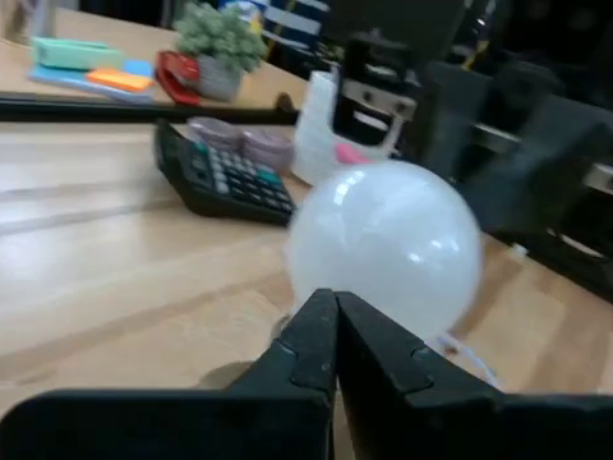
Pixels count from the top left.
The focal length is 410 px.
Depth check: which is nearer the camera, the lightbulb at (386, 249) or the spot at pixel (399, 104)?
lightbulb at (386, 249)
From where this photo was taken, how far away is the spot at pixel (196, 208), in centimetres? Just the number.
35.2
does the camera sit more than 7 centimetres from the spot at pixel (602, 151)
yes
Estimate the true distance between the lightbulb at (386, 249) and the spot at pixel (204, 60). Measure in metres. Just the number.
0.607
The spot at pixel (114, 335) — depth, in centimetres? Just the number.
22.0
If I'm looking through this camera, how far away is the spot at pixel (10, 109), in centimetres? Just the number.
40.6
